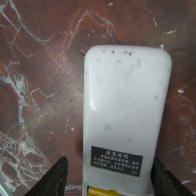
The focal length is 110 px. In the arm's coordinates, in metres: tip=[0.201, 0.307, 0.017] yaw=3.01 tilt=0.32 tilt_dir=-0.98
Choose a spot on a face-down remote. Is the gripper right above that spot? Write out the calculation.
Face-down remote: pixel (125, 101)
Spot straight below the gripper: (105, 162)
Gap right in the image ≈ 0.015 m
Gap up in the image ≈ 0.052 m
Image right, in the arm's axes = (cos(yaw), sin(yaw)) = (cos(3.01), sin(3.01)) = (-0.991, 0.131)
Image up, in the arm's axes = (-sin(yaw), cos(yaw)) = (-0.131, -0.991)
Move = gap right × image right + gap up × image up = 0.015 × (-0.991, 0.131) + 0.052 × (-0.131, -0.991) = (-0.022, -0.050) m
Target = tip + move = (0.201, 0.307) + (-0.022, -0.050) = (0.179, 0.257) m
Distance to move = √((-0.022)² + (-0.050)²) = 0.055 m
Lined up (within 0.02 m)? 0.055 ≥ 0.02, so no
